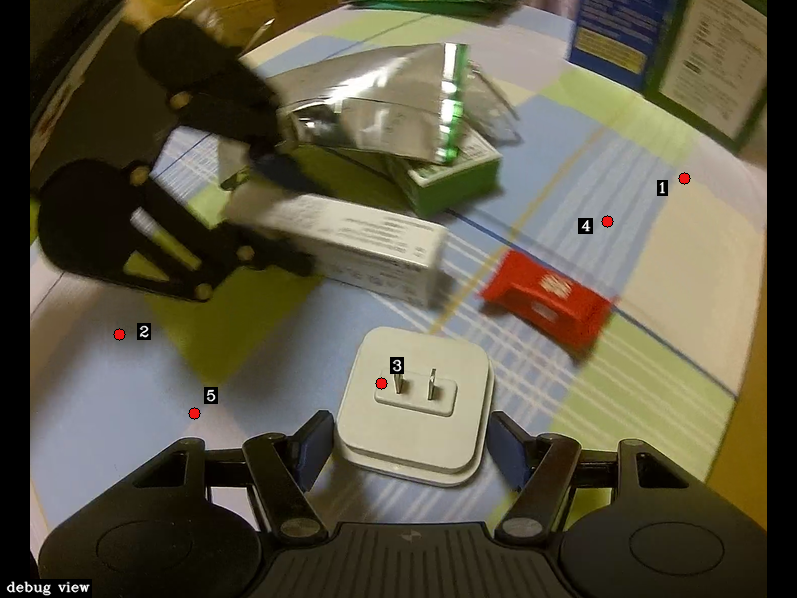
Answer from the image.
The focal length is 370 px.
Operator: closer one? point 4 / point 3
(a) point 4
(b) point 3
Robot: (b) point 3
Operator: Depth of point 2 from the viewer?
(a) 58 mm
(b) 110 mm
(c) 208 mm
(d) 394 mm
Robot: (c) 208 mm
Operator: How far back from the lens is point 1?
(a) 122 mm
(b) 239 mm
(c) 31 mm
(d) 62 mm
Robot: (b) 239 mm
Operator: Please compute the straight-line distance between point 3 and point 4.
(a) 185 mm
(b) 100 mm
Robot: (a) 185 mm
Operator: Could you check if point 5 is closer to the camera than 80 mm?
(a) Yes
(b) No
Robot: (b) No
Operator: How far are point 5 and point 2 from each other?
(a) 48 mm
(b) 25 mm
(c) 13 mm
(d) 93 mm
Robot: (d) 93 mm
